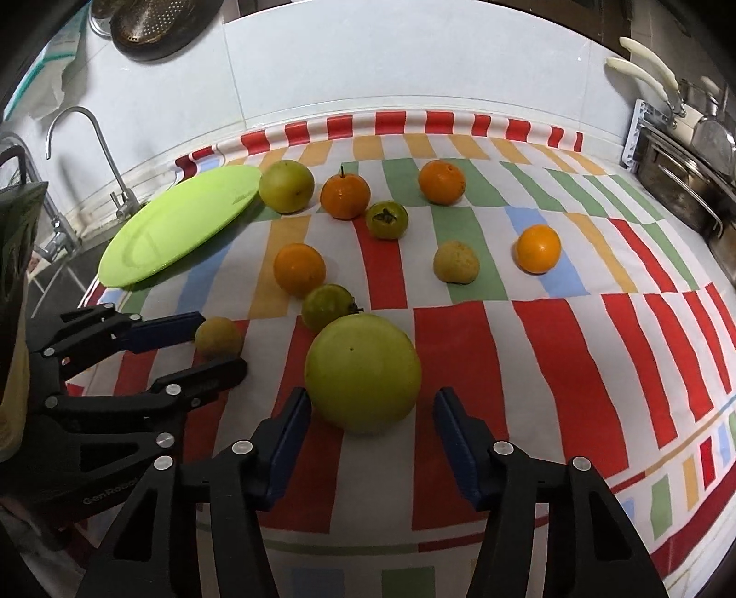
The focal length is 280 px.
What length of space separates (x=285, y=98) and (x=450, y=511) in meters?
0.500

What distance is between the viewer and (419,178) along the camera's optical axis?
22.0 centimetres

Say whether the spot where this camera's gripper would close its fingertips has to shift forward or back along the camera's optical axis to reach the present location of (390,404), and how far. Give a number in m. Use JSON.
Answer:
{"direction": "back", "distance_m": 0.029}

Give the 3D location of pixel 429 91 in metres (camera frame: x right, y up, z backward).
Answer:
(0.088, 0.341, -0.323)

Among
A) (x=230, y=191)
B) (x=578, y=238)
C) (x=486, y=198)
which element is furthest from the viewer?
(x=230, y=191)

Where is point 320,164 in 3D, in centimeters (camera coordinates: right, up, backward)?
(-6.2, 18.3, -30.3)

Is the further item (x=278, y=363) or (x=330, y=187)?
(x=330, y=187)

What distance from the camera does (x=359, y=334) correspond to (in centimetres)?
10.2

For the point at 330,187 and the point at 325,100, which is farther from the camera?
the point at 325,100

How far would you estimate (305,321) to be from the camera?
0.150m

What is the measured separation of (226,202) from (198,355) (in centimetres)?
18.8

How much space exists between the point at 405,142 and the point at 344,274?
0.269 meters

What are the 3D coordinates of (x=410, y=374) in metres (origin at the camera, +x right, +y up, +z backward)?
(0.014, -0.021, -0.103)

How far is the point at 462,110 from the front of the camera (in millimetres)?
334

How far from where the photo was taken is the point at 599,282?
0.164 m

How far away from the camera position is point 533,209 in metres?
0.223

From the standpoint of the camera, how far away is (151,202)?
0.282 meters

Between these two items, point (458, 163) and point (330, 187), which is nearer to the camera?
point (330, 187)

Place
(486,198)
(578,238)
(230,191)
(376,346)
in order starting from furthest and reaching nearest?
(230,191), (486,198), (578,238), (376,346)

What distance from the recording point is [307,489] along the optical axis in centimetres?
10.6

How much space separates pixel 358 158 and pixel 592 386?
327 mm

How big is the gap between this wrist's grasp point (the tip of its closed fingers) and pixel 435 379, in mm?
31

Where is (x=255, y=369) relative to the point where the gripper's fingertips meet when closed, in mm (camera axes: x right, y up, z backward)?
(-65, 8, -16)

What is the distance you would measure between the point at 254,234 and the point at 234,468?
20.5 cm

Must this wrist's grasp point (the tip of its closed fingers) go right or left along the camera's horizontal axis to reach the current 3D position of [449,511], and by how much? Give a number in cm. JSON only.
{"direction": "right", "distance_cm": 3.2}

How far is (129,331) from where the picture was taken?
0.372 feet

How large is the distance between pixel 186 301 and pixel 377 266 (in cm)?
14.5
